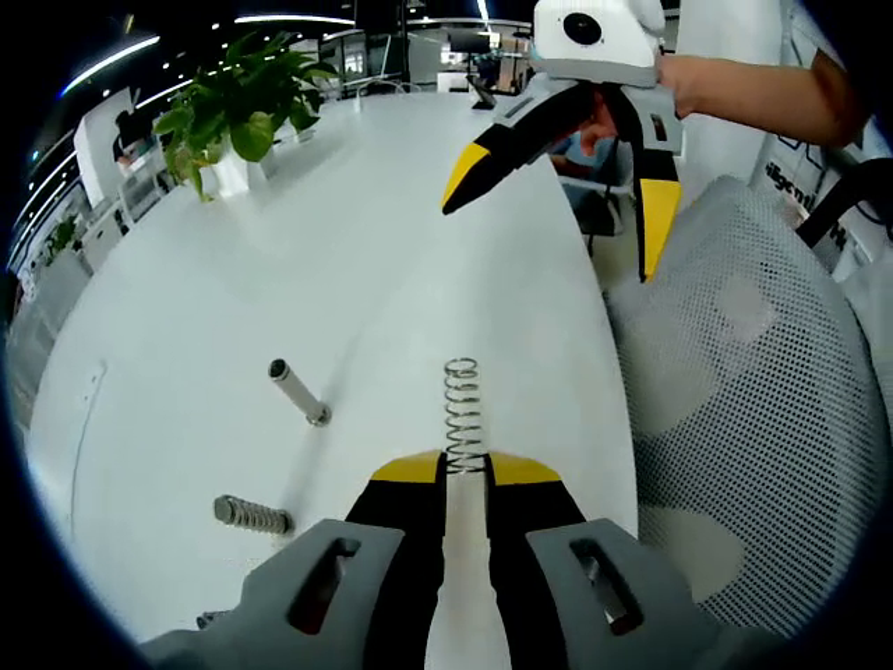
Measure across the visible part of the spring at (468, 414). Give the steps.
True size ≈ 2.1 cm
Opposite edges: (446, 416), (481, 414)
Size in the image = sqrt((481 - 446)^2 + (416 - 414)^2) = 35 px
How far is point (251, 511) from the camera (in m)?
0.09
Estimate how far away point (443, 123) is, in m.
0.64
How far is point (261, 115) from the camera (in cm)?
29.4
